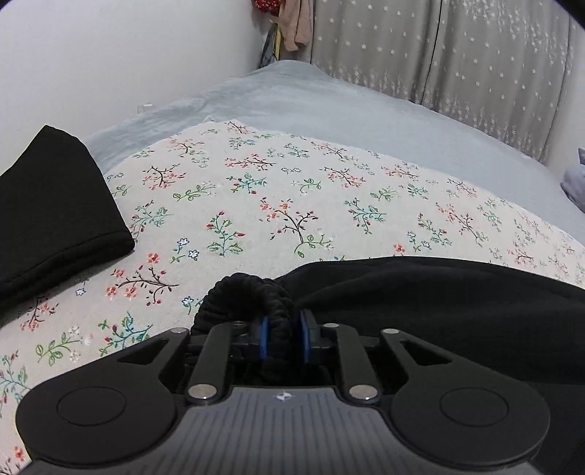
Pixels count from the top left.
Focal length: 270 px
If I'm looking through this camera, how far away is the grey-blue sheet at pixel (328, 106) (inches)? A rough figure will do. Maybe 24 inches.
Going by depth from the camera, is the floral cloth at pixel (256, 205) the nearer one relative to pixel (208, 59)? yes
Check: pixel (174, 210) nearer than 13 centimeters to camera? no
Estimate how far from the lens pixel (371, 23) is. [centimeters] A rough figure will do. 133 centimeters, roughly.
